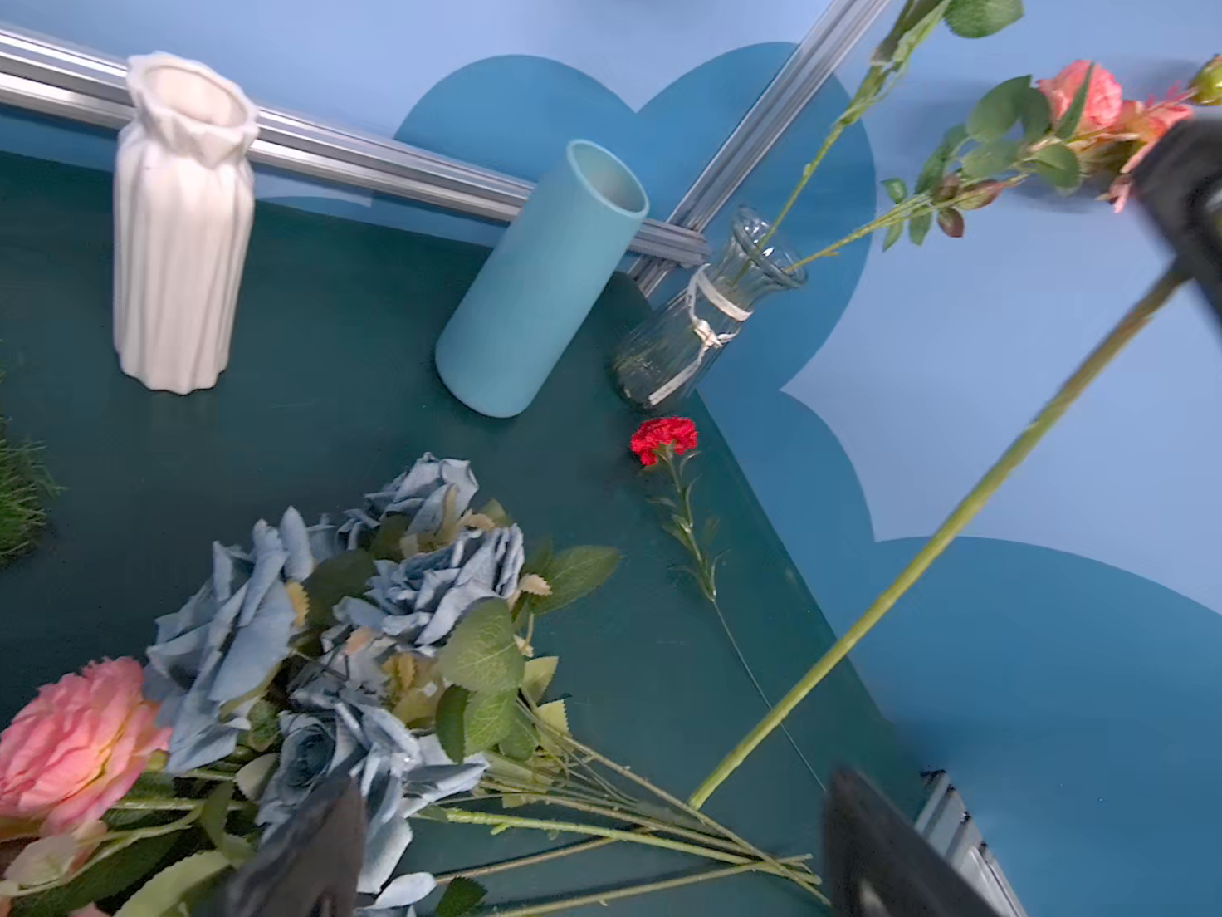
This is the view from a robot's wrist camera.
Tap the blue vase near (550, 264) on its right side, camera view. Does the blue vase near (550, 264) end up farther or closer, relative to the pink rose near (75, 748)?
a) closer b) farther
a) closer
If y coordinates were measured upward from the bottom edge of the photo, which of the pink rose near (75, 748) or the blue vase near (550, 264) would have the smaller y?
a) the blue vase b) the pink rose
b) the pink rose
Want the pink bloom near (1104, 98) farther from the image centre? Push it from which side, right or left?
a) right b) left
b) left
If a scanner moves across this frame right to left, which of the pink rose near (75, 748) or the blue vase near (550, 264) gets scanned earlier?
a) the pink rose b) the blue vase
b) the blue vase
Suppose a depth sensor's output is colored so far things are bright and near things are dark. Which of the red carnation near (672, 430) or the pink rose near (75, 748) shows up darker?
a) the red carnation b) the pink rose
b) the pink rose
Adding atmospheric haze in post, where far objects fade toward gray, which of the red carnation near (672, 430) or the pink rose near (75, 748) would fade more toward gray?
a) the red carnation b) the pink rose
a) the red carnation
